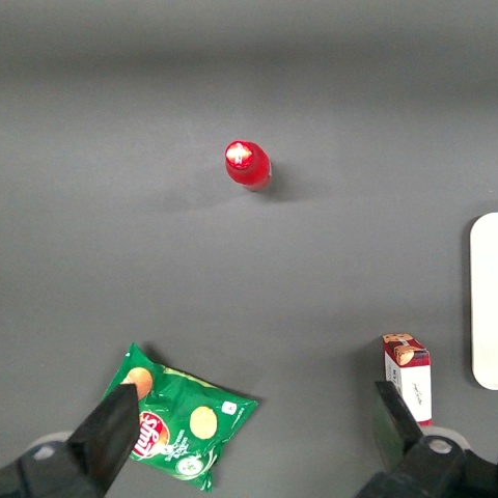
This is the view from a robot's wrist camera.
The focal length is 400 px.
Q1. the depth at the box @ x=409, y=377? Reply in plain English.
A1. The box @ x=409, y=377 sits 522 mm from the camera.

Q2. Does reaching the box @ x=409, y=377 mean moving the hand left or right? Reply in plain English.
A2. The box @ x=409, y=377 lies to the gripper's right.

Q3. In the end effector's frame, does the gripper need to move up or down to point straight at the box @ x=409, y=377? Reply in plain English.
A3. Go down.

